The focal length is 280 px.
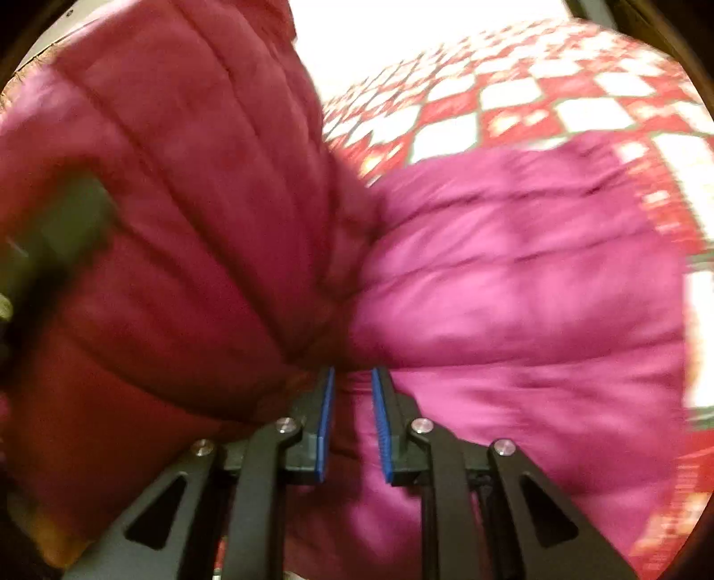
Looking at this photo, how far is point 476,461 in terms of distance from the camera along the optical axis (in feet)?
0.211

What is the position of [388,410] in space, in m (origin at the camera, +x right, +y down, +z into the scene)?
(0.014, 0.036, 0.088)

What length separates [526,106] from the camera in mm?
188

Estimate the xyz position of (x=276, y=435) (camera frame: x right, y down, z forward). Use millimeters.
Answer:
(-21, 39, 73)

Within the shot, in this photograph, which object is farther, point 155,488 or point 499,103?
point 499,103

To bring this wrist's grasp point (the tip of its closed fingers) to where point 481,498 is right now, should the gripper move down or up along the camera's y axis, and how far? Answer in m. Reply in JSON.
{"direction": "down", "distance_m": 0.022}

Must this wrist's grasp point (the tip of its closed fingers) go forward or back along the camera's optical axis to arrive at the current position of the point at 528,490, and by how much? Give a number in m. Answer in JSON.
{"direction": "back", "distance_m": 0.080}

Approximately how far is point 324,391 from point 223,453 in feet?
0.142

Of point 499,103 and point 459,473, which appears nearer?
point 459,473

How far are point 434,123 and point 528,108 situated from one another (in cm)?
12.2

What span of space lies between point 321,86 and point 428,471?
2.259 meters

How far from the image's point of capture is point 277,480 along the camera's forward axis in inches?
2.40

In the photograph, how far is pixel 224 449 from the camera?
0.070 meters

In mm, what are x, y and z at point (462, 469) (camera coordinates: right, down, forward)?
(30, 43, 57)

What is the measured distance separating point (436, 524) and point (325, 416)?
5.0 centimetres

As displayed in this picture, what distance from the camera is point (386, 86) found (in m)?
0.516

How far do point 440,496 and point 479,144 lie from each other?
26.6 centimetres

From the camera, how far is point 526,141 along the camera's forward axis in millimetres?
166

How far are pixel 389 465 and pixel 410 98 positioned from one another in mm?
514

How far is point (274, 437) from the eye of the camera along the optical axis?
0.072m

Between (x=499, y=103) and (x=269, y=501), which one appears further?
(x=499, y=103)

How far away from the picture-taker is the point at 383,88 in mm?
510

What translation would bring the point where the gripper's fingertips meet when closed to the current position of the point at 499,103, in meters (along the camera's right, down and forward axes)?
(0.176, -0.273, 0.089)

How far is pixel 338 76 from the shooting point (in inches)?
58.03

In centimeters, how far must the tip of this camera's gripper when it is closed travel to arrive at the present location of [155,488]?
9.9
